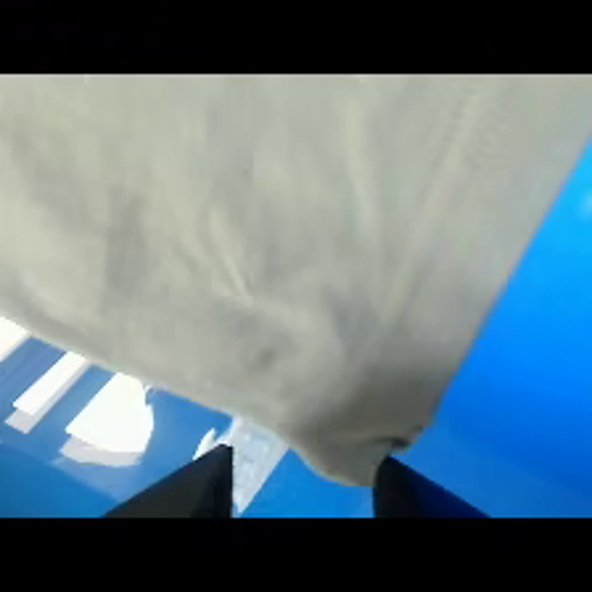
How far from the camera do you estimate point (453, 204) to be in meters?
0.129

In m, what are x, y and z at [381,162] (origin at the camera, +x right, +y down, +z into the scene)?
(0.026, -0.036, 0.129)

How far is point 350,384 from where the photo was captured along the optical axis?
0.521ft

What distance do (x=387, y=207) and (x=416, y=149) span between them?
14 millimetres

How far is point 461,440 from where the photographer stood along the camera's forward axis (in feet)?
0.544

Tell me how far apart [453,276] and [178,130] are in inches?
2.79

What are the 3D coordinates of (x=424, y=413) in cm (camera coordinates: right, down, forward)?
(4.3, 2.2, 15.9)

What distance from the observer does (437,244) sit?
135 millimetres

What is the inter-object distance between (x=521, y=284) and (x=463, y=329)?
0.054 ft

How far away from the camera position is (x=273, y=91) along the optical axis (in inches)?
5.00

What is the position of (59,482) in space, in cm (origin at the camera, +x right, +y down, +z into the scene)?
(-7.9, 6.0, 24.2)

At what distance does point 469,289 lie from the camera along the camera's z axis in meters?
0.138

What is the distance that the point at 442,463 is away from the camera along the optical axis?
0.172m

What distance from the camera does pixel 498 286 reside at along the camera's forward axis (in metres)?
0.137

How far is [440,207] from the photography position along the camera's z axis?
13.0 cm

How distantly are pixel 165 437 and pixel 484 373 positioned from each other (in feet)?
0.347

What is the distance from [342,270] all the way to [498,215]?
0.118 feet

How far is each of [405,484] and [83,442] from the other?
13.1 cm
